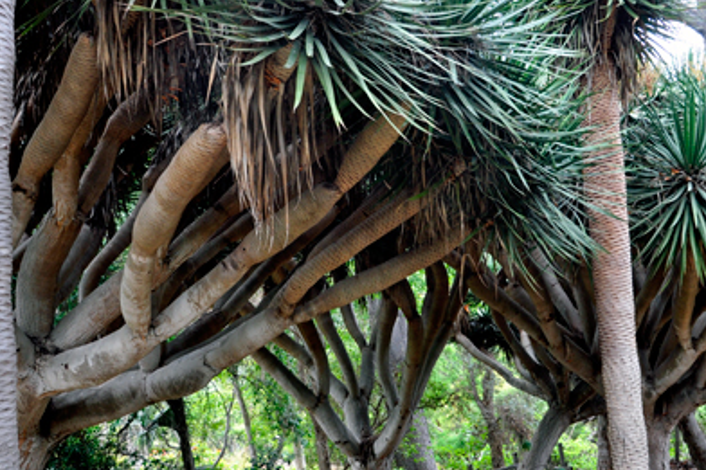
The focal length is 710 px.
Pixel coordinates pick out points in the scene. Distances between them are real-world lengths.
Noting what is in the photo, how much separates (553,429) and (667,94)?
4.06 m

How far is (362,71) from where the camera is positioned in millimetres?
3435

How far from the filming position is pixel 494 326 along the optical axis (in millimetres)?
10279

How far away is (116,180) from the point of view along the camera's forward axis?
6.41 m

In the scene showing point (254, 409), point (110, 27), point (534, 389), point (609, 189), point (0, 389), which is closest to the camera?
point (0, 389)

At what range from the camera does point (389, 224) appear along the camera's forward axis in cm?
430

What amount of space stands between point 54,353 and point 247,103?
2.64 meters

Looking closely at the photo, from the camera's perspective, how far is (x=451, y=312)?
6.97 m

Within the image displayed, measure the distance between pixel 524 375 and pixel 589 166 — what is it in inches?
254

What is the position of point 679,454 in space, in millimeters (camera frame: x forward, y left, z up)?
(14150, -6818, -4591)

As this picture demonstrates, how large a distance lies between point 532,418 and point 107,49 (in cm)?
1416

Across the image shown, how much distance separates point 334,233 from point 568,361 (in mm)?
3088

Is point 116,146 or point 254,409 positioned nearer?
point 116,146

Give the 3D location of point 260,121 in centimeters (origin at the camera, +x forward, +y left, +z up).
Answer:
(351, 44, 55)

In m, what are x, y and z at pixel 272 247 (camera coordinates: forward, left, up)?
(4.10, 0.45, -0.07)

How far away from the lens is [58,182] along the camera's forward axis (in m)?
4.65

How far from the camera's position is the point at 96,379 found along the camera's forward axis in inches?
185

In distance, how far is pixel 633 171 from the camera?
552cm

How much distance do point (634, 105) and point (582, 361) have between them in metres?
2.45

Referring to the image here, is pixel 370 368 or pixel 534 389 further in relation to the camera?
pixel 534 389

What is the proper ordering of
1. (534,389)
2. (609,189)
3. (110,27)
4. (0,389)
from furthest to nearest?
(534,389)
(609,189)
(110,27)
(0,389)

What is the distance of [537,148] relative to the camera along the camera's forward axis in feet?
13.5

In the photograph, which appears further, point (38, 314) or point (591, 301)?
point (591, 301)
